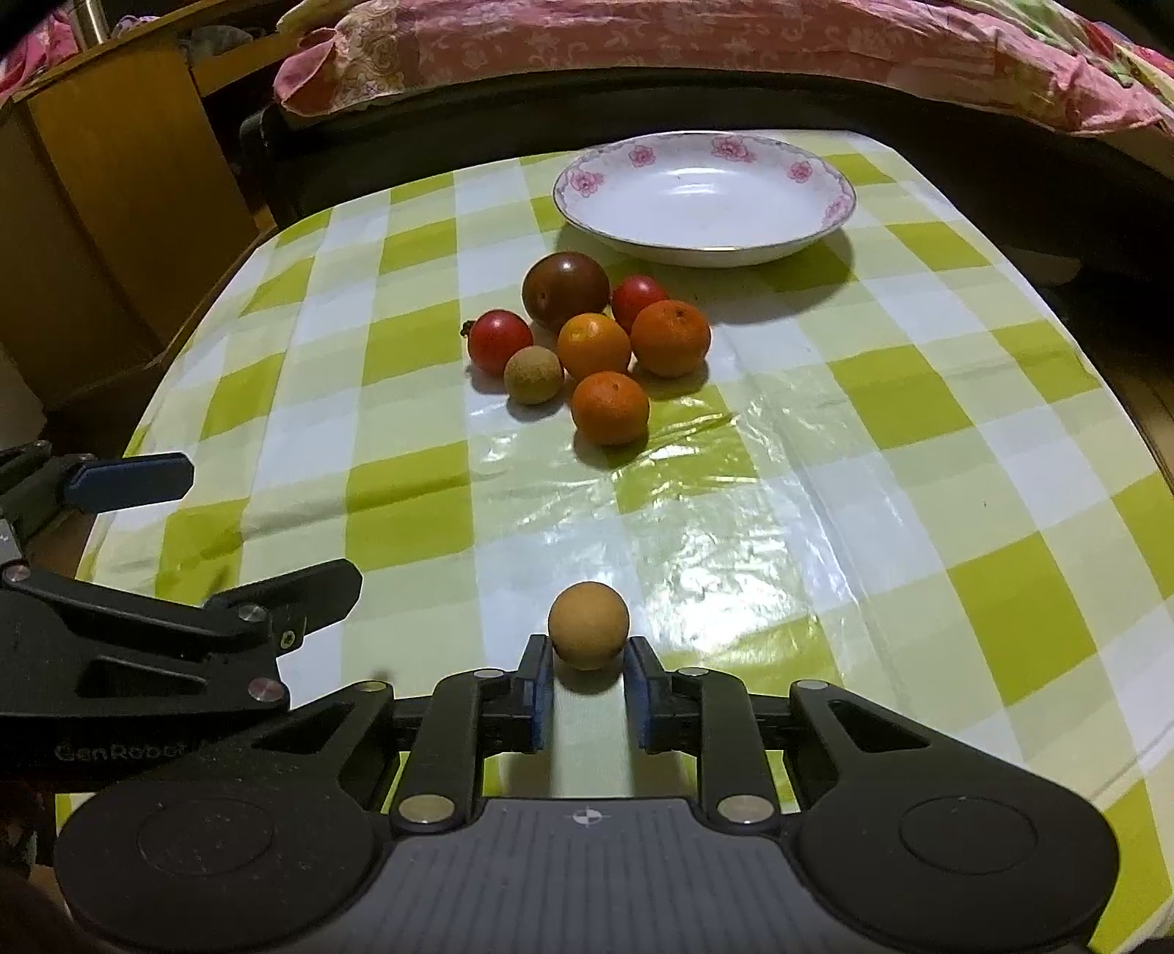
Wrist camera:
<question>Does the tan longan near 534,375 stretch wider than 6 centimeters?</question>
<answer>no</answer>
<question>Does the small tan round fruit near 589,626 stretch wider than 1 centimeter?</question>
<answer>yes</answer>
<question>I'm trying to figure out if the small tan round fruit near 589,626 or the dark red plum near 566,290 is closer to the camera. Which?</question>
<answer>The small tan round fruit.</answer>
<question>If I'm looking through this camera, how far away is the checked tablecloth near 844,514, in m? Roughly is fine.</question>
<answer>It's 0.19 meters away.</answer>
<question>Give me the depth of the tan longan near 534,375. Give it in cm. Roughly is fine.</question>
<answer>Maybe 22 centimeters.</answer>
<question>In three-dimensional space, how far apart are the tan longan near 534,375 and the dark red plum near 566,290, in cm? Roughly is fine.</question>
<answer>approx 5 centimeters</answer>
